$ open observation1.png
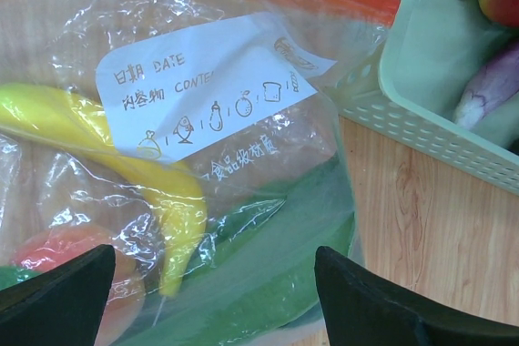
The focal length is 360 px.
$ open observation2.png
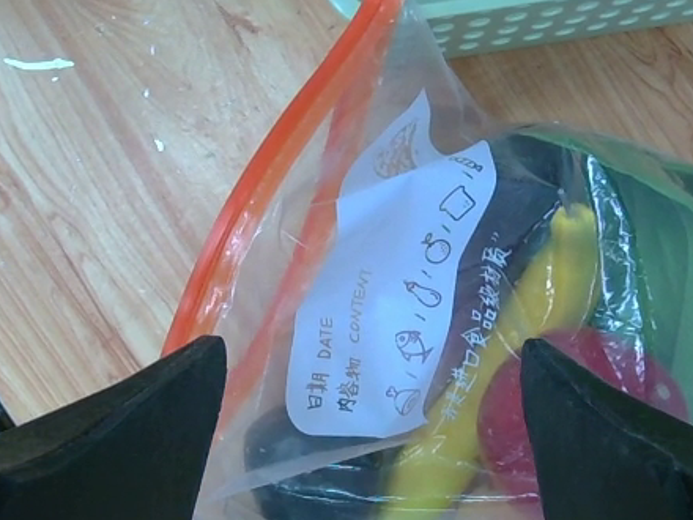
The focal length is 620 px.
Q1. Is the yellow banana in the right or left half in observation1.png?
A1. left

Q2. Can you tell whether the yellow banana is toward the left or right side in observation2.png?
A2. right

